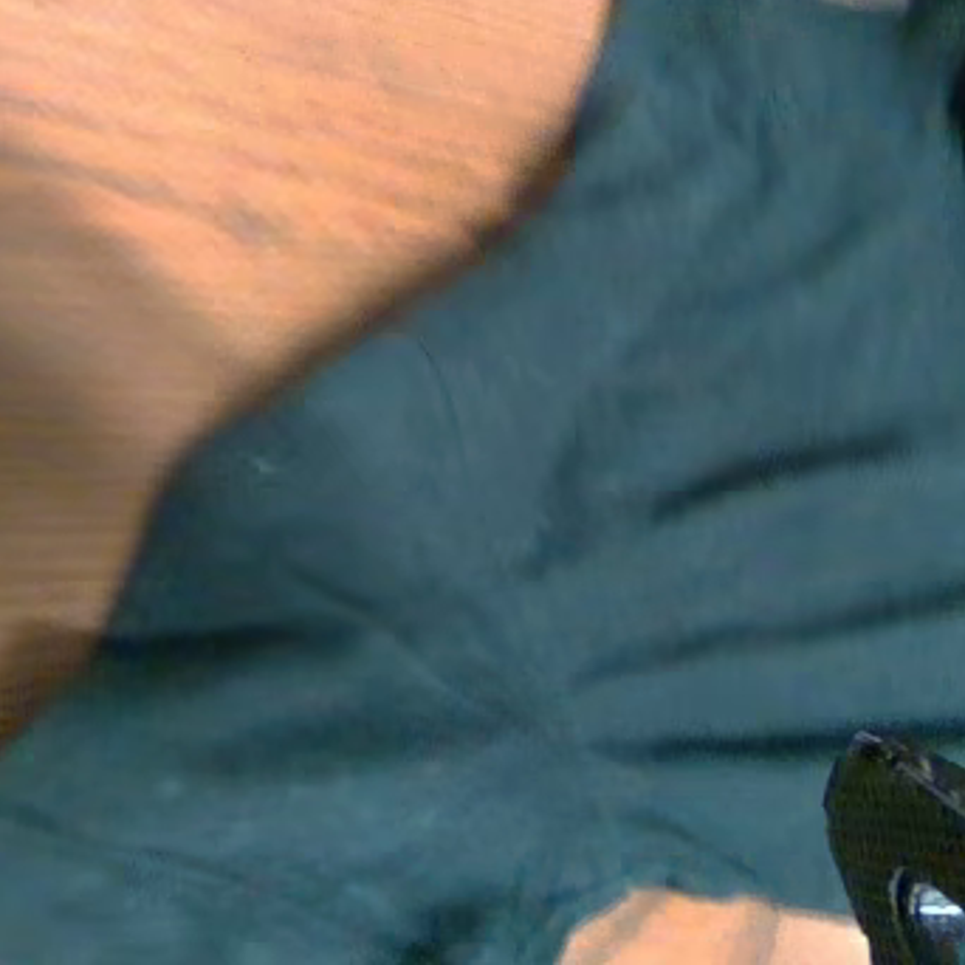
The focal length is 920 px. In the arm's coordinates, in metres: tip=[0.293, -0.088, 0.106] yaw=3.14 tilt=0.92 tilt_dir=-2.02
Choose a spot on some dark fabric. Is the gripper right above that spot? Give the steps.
Dark fabric: at (737, 498)
Spot straight below the gripper: (118, 783)
Gap right in the picture ≈ 0.195 m
Gap up in the picture ≈ 0.092 m
Picture right, in the arm's axes = (cos(yaw), sin(yaw)) = (cos(3.14), sin(3.14)) = (-1.000, 0.002)
Picture up, in the arm's axes = (-sin(yaw), cos(yaw)) = (-0.002, -1.000)
Move = gap right × picture right + gap up × picture up = 0.195 × (-1.000, 0.002) + 0.092 × (-0.002, -1.000) = (-0.195, -0.092) m
New position = tip + move = (0.293, -0.088) + (-0.195, -0.092) = (0.098, -0.180) m
Length of the move = √((-0.195)² + (-0.092)²) = 0.216 m
Lined up (within 0.02 m)? 0.216 ≥ 0.02, so no
